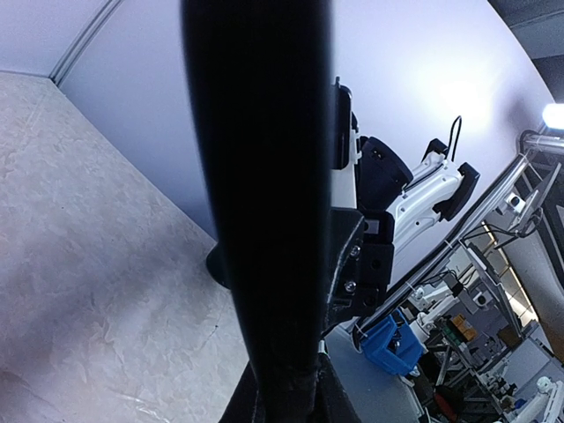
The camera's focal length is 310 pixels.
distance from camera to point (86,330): 238mm
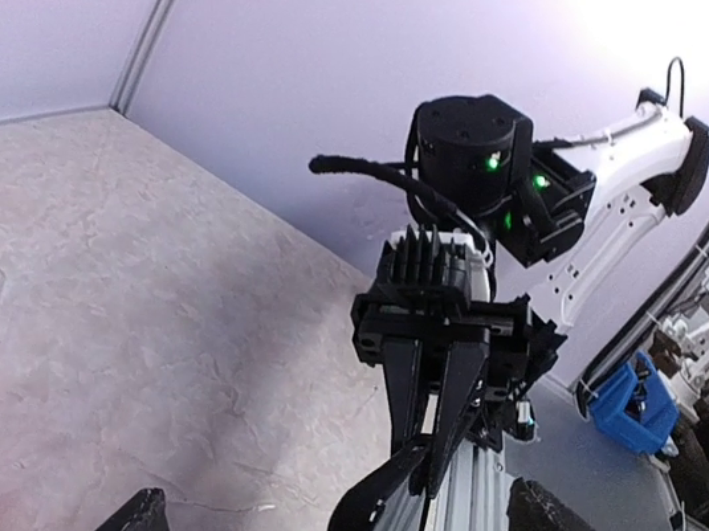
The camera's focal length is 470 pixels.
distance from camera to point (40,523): 203mm
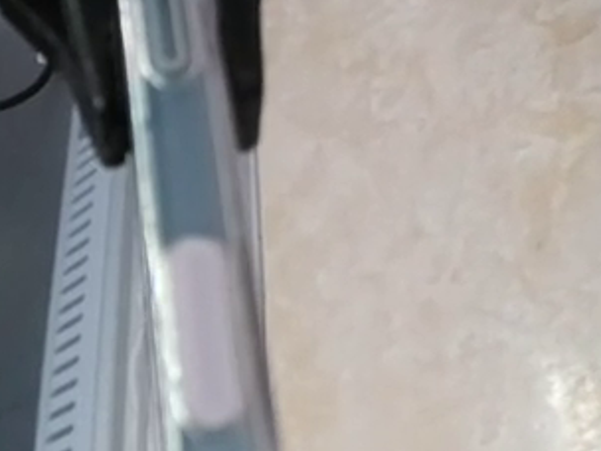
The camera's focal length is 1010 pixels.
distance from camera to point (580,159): 300mm
